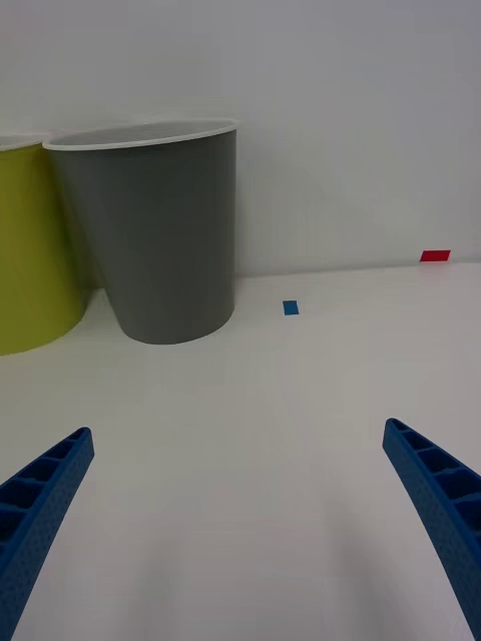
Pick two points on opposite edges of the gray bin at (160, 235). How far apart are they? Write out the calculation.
Actual size ≈ 28.8 cm
Edge pixels: (139, 122), (150, 343)
Size in pixels = √((150 - 139)² + (343 - 122)²) = 221 px
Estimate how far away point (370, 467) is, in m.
0.313
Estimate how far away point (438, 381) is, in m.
0.392
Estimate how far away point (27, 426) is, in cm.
37.6
